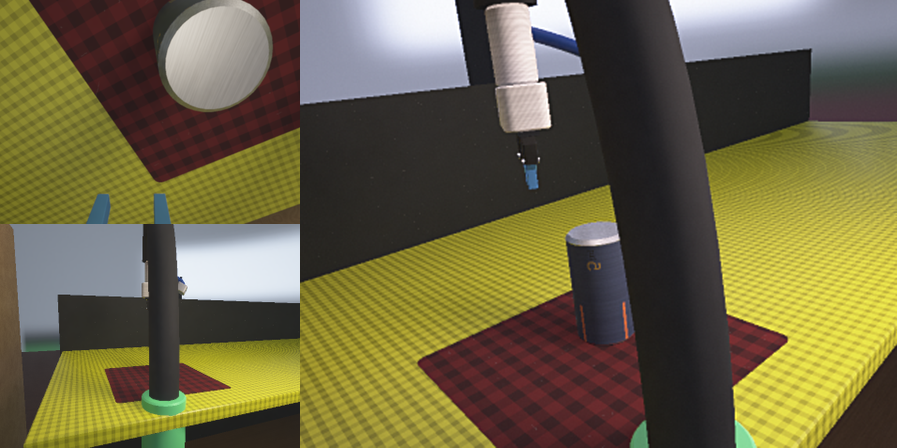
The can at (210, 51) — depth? 13 cm
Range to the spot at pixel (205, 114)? 28 cm
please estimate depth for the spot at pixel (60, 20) 23 cm
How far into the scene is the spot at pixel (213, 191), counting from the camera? 34 cm
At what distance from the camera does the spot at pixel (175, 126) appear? 29 cm
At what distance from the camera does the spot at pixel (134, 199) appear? 35 cm
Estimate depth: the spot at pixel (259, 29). 12 cm
